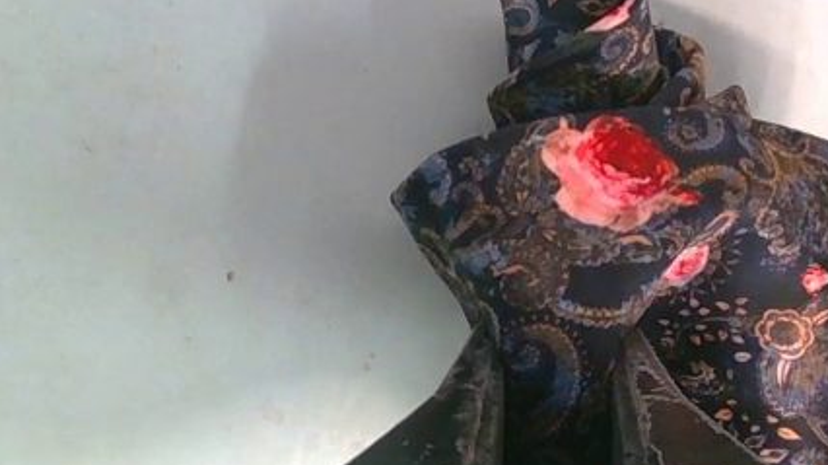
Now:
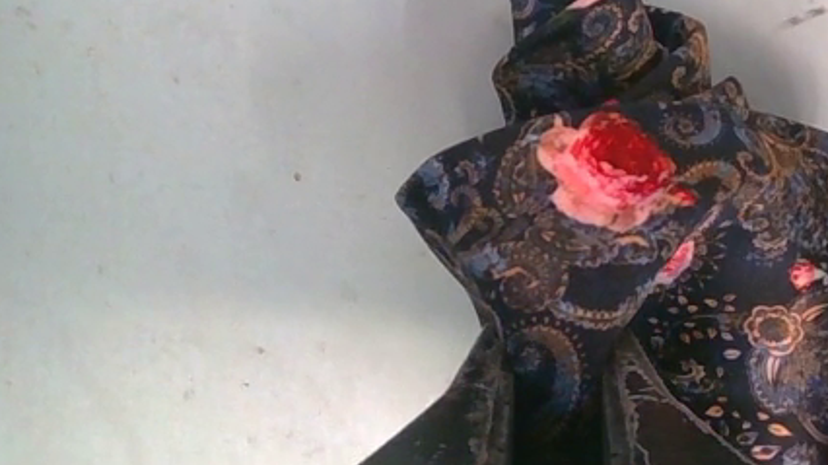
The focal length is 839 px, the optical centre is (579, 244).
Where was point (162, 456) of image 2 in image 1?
out of view
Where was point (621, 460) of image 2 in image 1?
on the gripper
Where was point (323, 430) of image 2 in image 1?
out of view
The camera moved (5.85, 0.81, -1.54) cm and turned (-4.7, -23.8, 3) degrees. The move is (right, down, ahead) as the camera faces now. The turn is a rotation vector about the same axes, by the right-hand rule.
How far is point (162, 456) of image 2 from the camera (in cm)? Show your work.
In image 1: out of view, so can't triangulate
Depth ≈ 17.6 cm
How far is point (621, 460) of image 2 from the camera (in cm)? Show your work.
In image 1: it moves with the camera, so can't triangulate
Depth ≈ 8.8 cm
